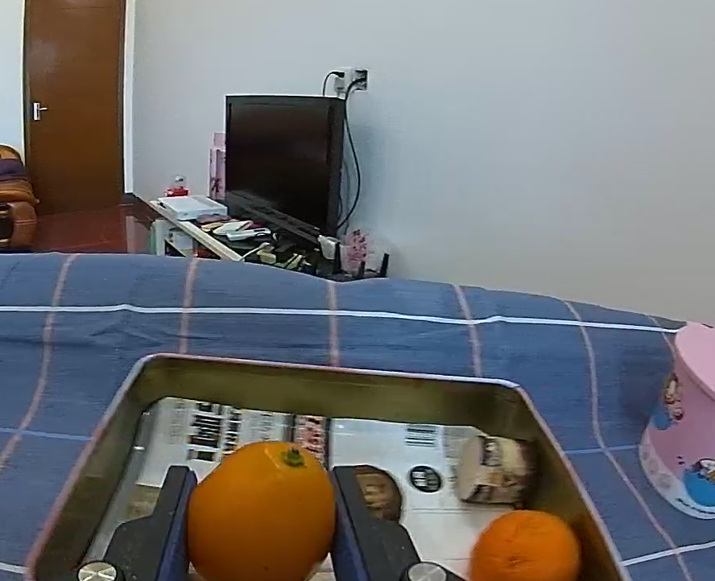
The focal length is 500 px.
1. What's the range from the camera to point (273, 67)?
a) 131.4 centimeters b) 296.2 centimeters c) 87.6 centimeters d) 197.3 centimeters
d
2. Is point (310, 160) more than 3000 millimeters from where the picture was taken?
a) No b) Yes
a
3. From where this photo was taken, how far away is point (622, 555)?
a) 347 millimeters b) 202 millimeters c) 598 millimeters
b
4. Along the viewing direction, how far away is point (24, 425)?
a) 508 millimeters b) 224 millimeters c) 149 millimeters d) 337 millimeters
b
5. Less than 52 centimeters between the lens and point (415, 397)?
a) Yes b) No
a
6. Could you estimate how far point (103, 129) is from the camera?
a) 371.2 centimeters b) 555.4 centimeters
a
